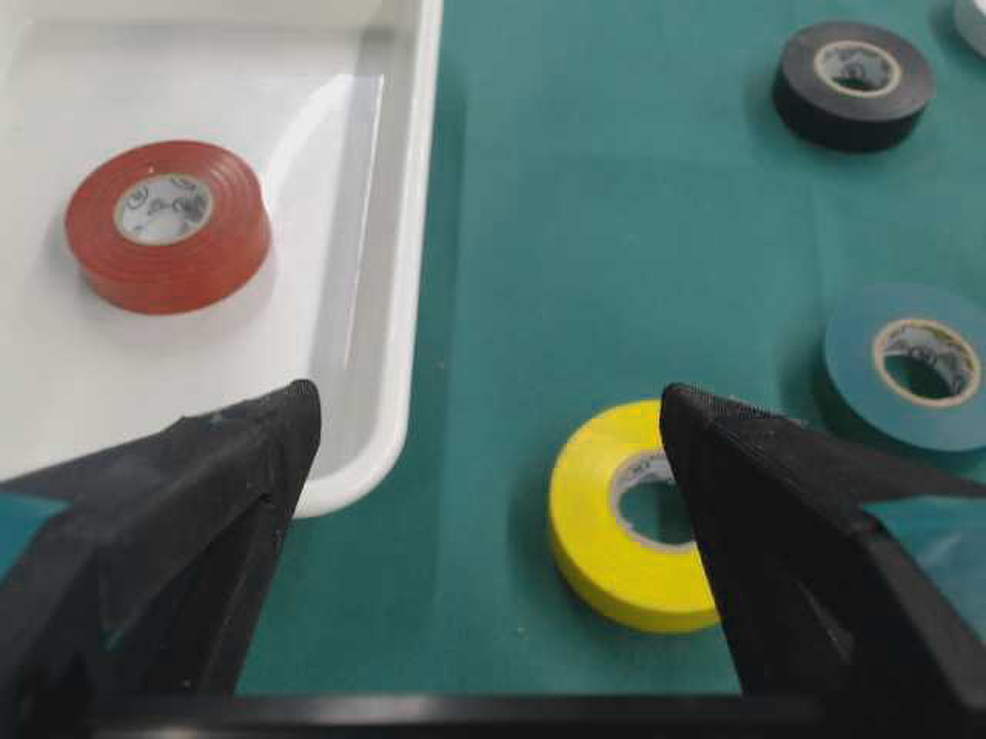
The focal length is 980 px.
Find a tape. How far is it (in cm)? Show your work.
Pixel: (644, 584)
Endpoints: (590, 421), (648, 630)
Span in the image = √((648 - 590)² + (630 - 421)²) = 217 px
True span ≈ 6.9 cm
Depth = focal length × true span / span in the image = 980 × 6.9 / 217 = 31.2 cm
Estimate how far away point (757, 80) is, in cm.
45.2
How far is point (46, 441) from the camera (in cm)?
34.1
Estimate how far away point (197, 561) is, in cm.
13.4
